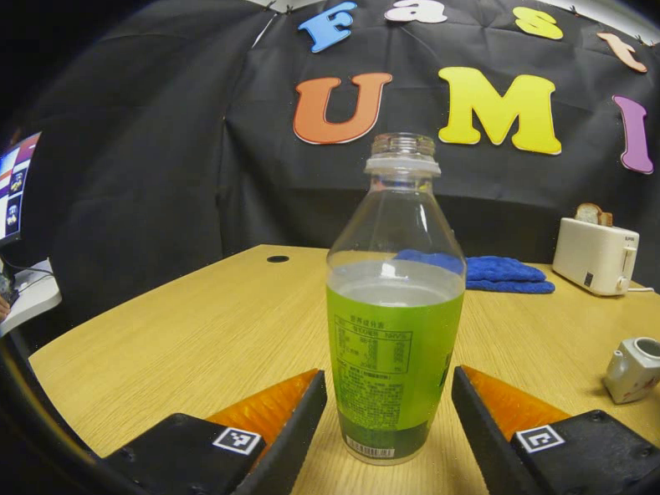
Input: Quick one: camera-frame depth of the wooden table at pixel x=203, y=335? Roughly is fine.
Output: around 28 centimeters
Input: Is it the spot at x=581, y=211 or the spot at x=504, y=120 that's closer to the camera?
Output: the spot at x=581, y=211
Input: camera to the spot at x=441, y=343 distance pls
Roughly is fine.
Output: around 10 centimeters
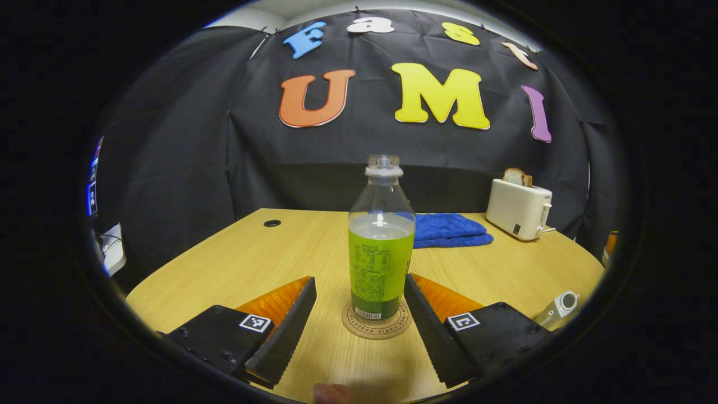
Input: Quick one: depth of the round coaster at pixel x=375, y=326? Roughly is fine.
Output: around 16 centimeters
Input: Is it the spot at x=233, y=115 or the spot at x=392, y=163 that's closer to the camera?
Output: the spot at x=392, y=163
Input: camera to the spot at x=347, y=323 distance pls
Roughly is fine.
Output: around 17 centimeters
